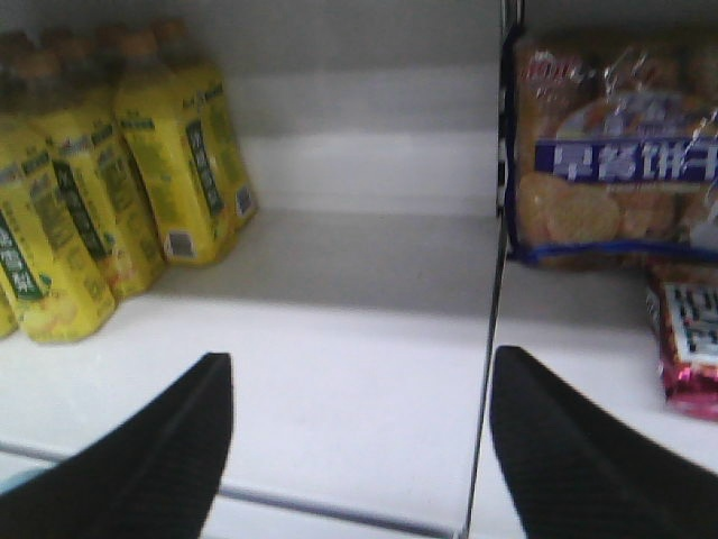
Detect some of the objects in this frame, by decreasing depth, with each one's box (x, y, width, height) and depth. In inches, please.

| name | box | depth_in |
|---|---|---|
| yellow bottle | [153, 18, 104, 211] | 19.9 |
| yellow bottle | [114, 31, 120, 234] | 19.7 |
| yellow bottle | [19, 52, 145, 247] | 17.8 |
| yellow bottle | [0, 119, 114, 223] | 16.5 |
| biscuit package | [506, 30, 212, 236] | 15.5 |
| biscuit package | [646, 263, 72, 157] | 13.2 |

